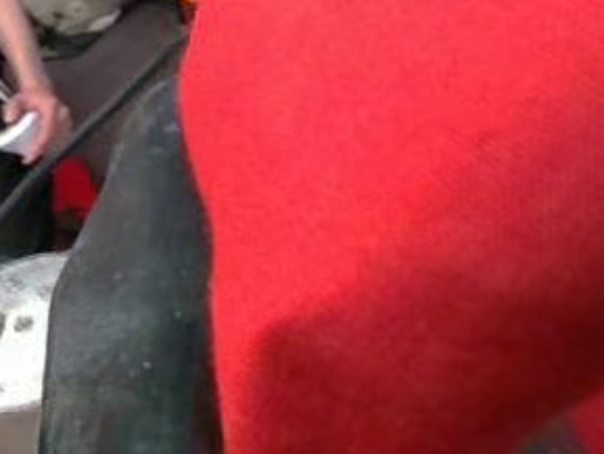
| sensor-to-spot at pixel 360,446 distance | 3 in |
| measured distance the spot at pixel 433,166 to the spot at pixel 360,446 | 1 in |
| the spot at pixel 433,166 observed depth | 3 in |
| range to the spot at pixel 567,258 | 3 in |
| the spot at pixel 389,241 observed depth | 3 in |
